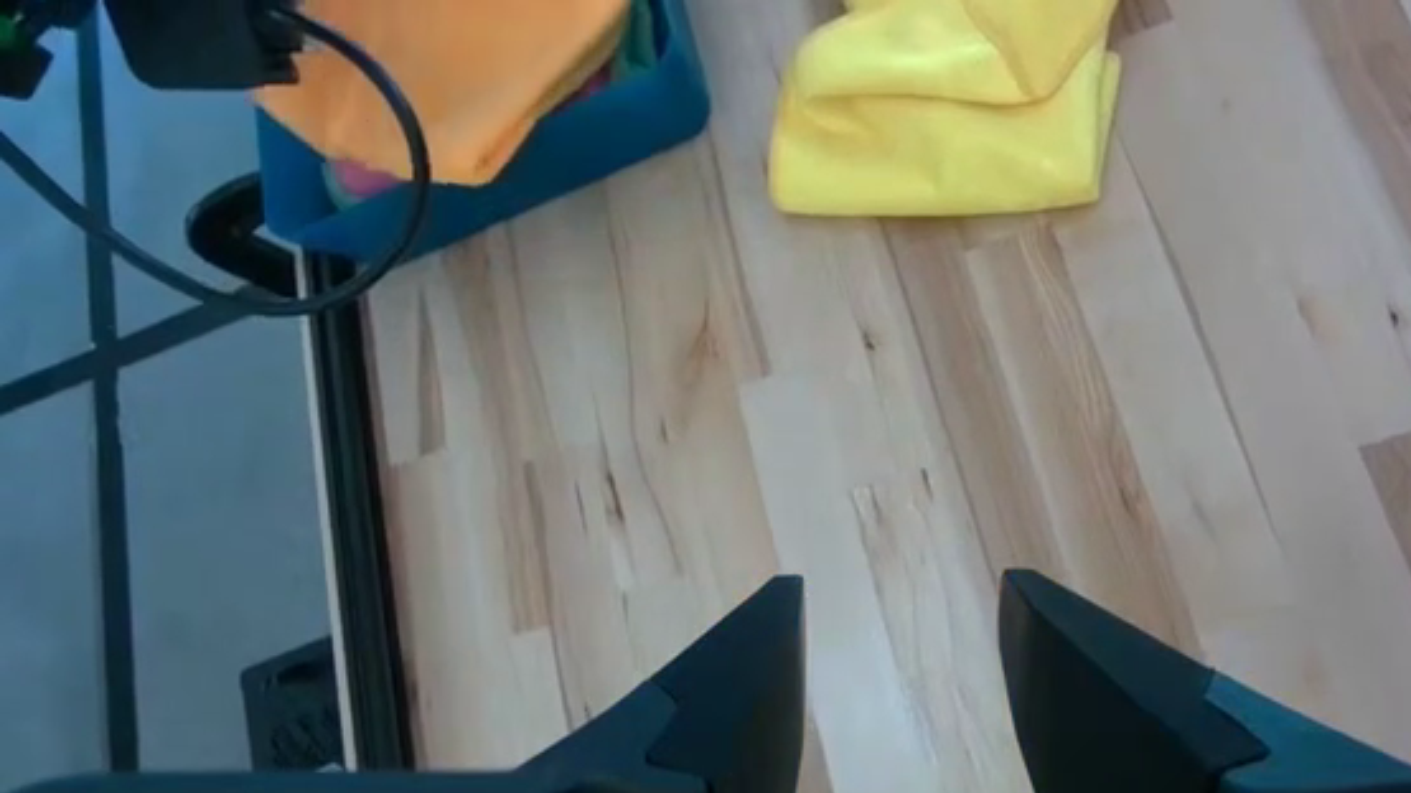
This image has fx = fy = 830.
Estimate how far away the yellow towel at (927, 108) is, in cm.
40.4
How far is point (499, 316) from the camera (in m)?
0.48
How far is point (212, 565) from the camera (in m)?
1.56
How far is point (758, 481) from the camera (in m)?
0.42
